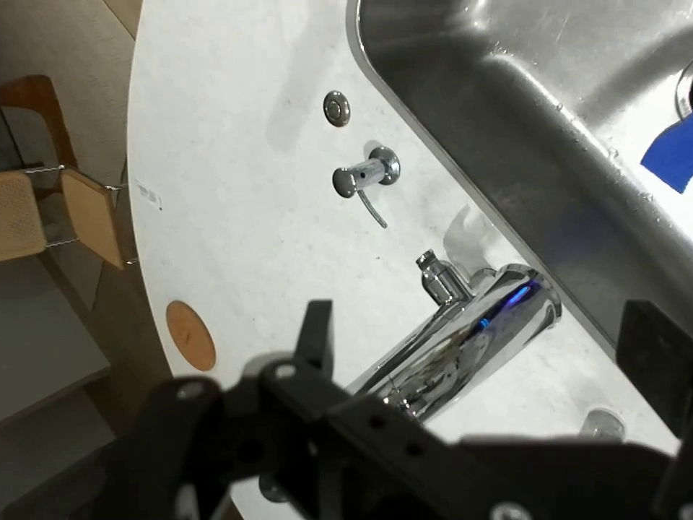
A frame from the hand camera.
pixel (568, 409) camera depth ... 641 mm.
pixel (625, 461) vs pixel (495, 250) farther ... Pixel (495, 250).
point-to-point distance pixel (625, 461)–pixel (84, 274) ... 5721 mm.
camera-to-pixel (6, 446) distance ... 5914 mm.
